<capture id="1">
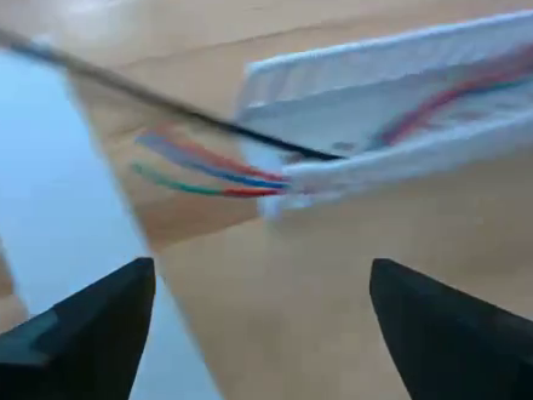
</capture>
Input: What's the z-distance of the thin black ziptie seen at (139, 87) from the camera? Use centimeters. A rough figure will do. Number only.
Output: 19
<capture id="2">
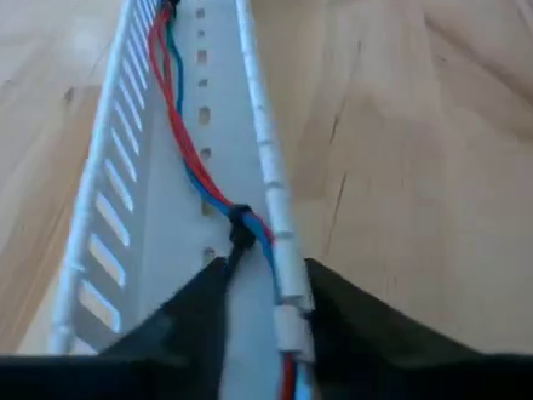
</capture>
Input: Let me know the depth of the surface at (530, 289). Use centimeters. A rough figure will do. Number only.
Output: 13
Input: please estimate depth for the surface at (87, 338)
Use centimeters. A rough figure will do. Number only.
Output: 10
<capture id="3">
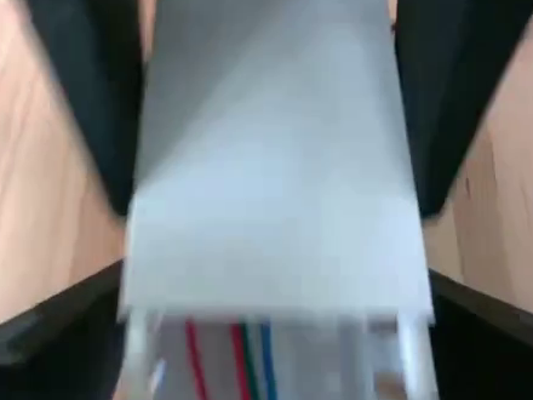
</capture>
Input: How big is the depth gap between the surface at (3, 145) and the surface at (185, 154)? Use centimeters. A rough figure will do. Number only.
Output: 5
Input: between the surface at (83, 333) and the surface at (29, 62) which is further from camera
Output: surface at (29, 62)
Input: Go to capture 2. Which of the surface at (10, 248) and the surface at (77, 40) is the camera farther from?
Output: surface at (77, 40)
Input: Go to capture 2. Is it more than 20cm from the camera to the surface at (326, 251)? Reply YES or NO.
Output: NO.
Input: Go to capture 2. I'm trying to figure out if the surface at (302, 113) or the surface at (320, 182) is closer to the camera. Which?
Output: surface at (320, 182)
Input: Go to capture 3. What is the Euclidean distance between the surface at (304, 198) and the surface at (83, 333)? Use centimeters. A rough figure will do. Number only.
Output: 5
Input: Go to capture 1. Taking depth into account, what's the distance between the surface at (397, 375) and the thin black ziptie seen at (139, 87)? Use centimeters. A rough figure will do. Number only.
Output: 18
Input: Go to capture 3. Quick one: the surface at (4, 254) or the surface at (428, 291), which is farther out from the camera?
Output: surface at (4, 254)
